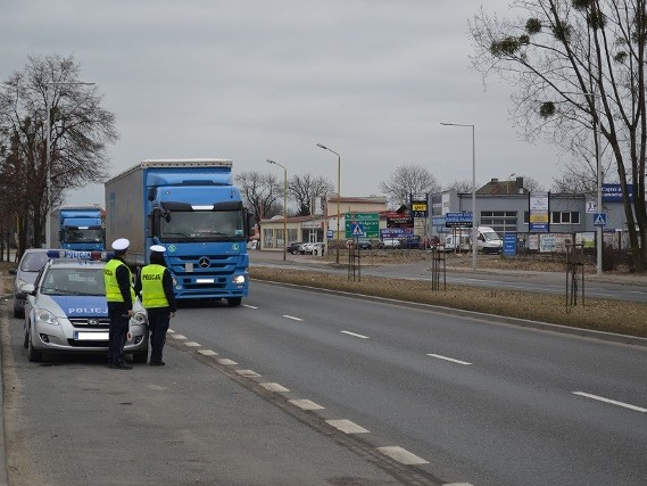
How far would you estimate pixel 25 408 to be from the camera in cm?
1075

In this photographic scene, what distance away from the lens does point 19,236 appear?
53.3 m

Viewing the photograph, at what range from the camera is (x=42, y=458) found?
26.8ft

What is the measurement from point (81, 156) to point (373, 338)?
4394cm

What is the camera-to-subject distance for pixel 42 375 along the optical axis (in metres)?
13.6

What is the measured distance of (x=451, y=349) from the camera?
1702cm

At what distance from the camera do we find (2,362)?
1487 cm

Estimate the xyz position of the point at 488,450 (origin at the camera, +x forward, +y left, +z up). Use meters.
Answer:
(8.65, -1.34, -1.68)

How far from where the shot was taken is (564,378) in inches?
525

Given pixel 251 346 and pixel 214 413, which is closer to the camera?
pixel 214 413

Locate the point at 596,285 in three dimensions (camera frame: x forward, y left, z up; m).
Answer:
(41.25, -10.54, -1.63)

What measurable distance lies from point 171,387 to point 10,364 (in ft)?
11.0

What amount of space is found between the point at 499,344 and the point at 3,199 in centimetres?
3775

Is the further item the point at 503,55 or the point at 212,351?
the point at 503,55

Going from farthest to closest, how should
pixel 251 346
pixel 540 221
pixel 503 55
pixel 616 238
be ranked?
pixel 540 221
pixel 616 238
pixel 503 55
pixel 251 346

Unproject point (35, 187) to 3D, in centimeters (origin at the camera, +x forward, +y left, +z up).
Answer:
(4751, 1289, 250)

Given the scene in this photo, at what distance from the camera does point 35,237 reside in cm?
4956

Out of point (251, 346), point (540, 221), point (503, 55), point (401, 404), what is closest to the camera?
point (401, 404)

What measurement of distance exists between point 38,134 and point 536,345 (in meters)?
46.5

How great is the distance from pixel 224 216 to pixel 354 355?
1109cm

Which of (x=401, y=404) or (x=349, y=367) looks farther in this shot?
(x=349, y=367)

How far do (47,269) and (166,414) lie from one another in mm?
6626

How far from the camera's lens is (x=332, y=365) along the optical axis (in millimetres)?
14863
